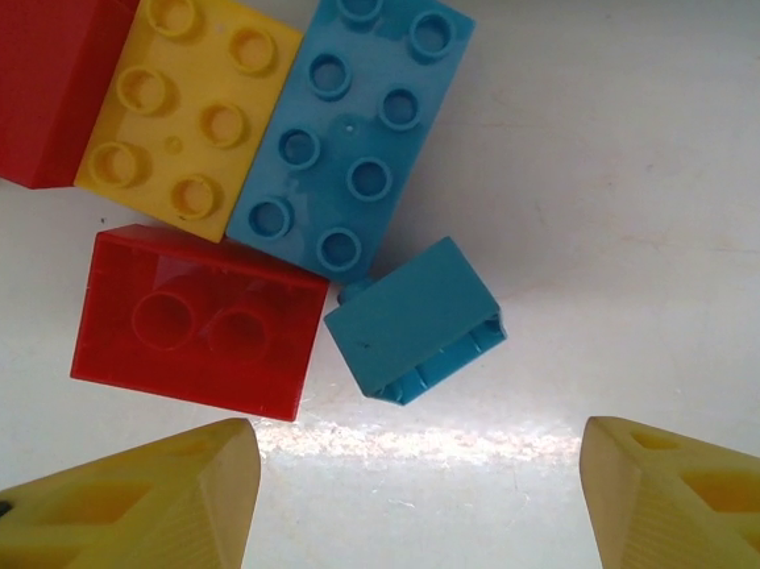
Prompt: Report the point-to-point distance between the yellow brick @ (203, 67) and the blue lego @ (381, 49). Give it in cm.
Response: Approx. 3.6 centimetres.

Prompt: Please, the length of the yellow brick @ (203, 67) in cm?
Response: Approx. 4.7 centimetres.

